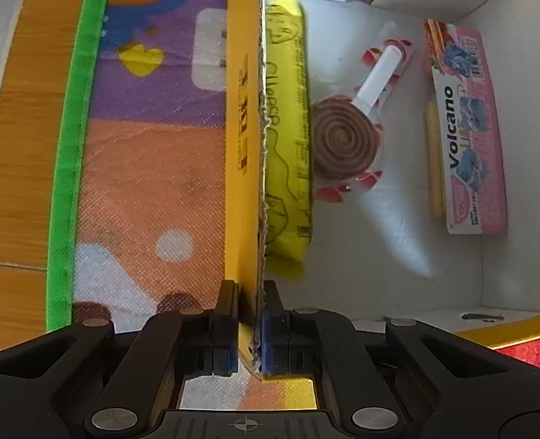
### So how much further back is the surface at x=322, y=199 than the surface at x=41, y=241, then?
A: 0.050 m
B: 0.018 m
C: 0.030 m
C

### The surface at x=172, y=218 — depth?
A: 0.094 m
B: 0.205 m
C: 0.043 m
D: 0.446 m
B

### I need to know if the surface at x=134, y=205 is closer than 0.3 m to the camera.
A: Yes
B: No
A

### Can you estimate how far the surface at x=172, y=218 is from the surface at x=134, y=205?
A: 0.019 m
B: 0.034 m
A

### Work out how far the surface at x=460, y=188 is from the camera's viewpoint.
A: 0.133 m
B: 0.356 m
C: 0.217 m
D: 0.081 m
C

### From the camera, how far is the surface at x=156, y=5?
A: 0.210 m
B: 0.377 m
A

